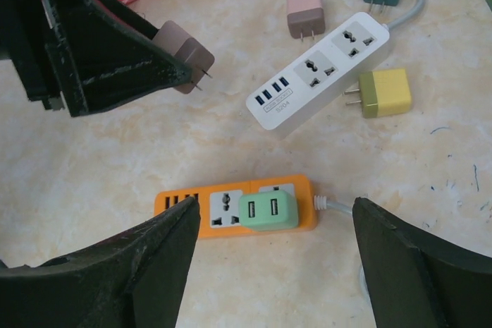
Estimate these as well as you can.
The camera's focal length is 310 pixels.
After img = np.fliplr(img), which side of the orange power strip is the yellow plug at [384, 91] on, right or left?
Left.
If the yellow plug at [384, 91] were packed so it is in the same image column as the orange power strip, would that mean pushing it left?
Yes.
